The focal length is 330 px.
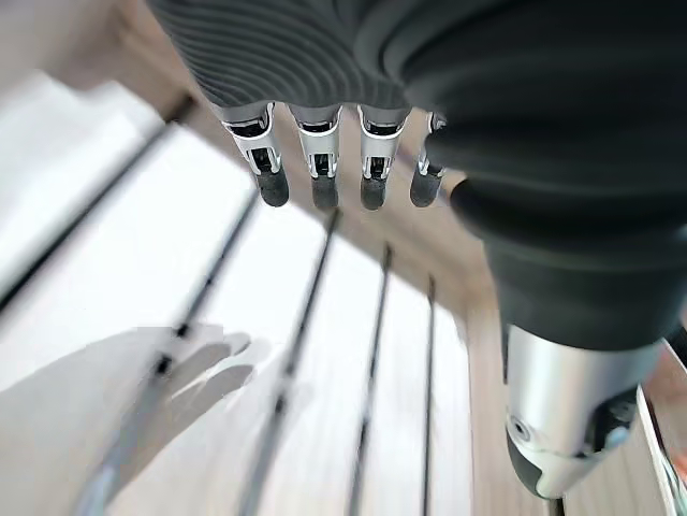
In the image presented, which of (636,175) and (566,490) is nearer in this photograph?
(636,175)

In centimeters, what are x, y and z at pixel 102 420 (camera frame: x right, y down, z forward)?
(-12.2, 7.0, 16.6)

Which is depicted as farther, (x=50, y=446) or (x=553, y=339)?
(x=50, y=446)

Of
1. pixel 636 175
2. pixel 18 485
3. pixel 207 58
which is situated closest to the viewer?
pixel 636 175

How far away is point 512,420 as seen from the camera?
8.5 centimetres

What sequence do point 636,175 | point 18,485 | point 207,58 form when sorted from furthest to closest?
point 18,485 → point 207,58 → point 636,175

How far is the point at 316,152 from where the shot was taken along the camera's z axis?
0.146 metres

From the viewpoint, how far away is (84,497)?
15.0 cm

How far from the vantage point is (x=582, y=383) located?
0.067 meters

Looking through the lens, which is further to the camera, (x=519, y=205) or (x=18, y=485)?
(x=18, y=485)

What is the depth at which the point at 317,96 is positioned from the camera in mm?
78

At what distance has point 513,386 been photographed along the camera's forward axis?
80 mm

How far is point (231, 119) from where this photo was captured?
0.104 m

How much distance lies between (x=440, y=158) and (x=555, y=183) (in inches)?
0.88

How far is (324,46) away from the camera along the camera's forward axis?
0.201 feet

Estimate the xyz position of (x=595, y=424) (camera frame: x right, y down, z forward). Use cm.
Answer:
(5.2, 3.1, 7.1)

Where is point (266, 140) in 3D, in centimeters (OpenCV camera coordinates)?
(-3.2, -5.2, 12.7)

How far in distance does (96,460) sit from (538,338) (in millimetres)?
197

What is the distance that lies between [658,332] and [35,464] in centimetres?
22.4

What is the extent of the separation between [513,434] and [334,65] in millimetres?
95

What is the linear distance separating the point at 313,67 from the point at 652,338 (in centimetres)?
8.2

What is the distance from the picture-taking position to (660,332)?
6.1 centimetres
